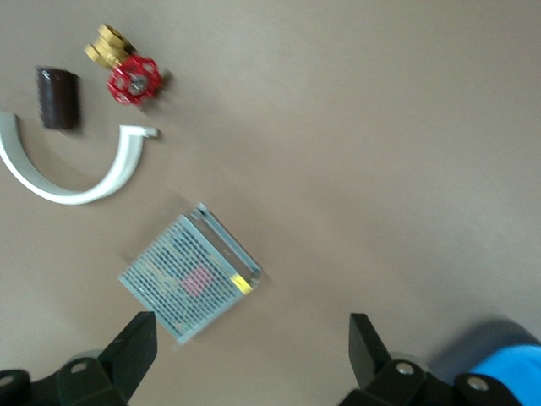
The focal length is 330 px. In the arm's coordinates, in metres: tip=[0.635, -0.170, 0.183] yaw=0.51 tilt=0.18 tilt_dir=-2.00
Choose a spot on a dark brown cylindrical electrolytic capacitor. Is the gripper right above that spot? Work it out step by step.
Dark brown cylindrical electrolytic capacitor: pixel (57, 84)
Going straight down, the gripper lands at: (288, 231)
Error right in the image ≈ -0.232 m
Error up in the image ≈ 0.156 m
Image right, in the arm's axes = (cos(yaw), sin(yaw)) = (cos(0.51), sin(0.51)) = (0.873, 0.488)
Image up, in the arm's axes = (-sin(yaw), cos(yaw)) = (-0.488, 0.873)
Move = error right · image right + error up · image up = -0.232 · (0.873, 0.488) + 0.156 · (-0.488, 0.873) = (-0.279, 0.023) m
Goal = tip + move = (0.635, -0.170) + (-0.279, 0.023) = (0.356, -0.147) m
Distance to move = √((-0.279)² + 0.023²) = 0.280 m
Lined up (within 0.02 m)? 0.280 ≥ 0.02, so no
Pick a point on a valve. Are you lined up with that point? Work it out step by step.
Valve: pixel (133, 80)
Going straight down, the gripper lands at: (288, 231)
Error right in the image ≈ -0.137 m
Error up in the image ≈ 0.151 m
Image right, in the arm's axes = (cos(yaw), sin(yaw)) = (cos(0.51), sin(0.51)) = (0.873, 0.488)
Image up, in the arm's axes = (-sin(yaw), cos(yaw)) = (-0.488, 0.873)
Move = error right · image right + error up · image up = -0.137 · (0.873, 0.488) + 0.151 · (-0.488, 0.873) = (-0.193, 0.065) m
Goal = tip + move = (0.635, -0.170) + (-0.193, 0.065) = (0.442, -0.105) m
Distance to move = √((-0.193)² + 0.065²) = 0.204 m
Lined up (within 0.02 m)? 0.204 ≥ 0.02, so no
